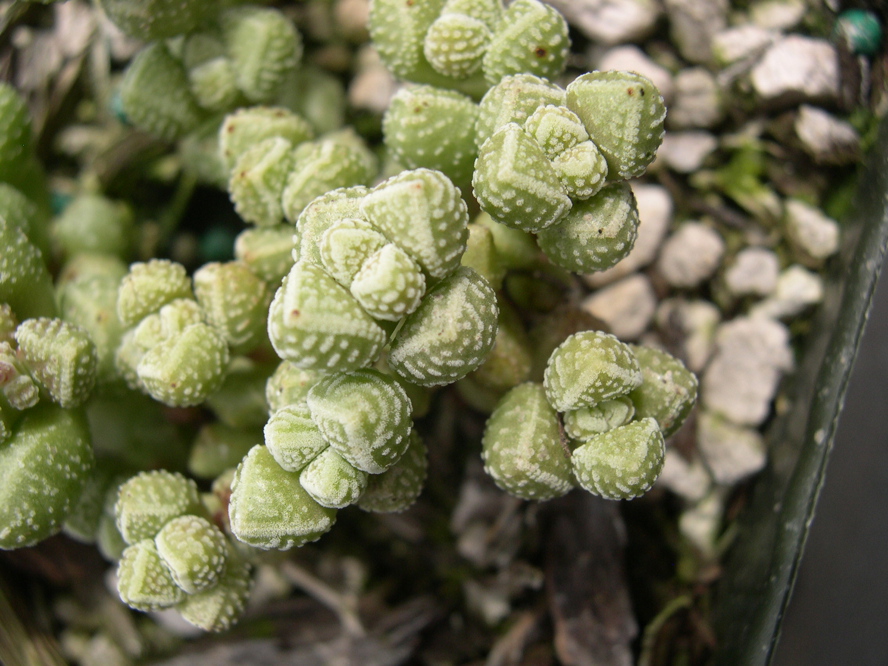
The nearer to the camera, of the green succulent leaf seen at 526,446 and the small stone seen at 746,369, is the green succulent leaf.
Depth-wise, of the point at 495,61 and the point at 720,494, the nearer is the point at 495,61.
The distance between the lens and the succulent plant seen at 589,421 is 64 millimeters.
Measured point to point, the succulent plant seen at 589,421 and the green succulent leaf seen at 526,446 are 5 millimeters apart.
